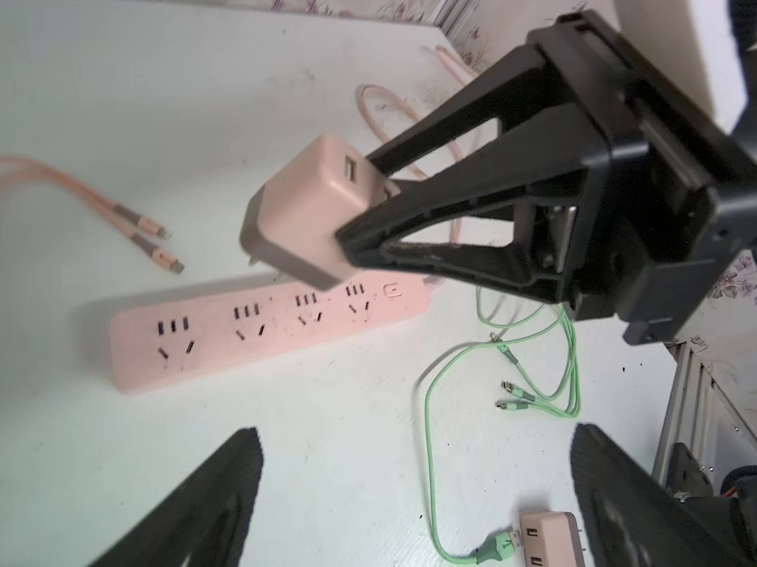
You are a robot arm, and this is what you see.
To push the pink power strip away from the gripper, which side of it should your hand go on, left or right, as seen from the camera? right
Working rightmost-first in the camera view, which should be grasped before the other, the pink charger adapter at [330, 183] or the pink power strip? the pink charger adapter
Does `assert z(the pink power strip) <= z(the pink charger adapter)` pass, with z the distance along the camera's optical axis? no
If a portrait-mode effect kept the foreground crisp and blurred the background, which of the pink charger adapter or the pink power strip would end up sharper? the pink charger adapter
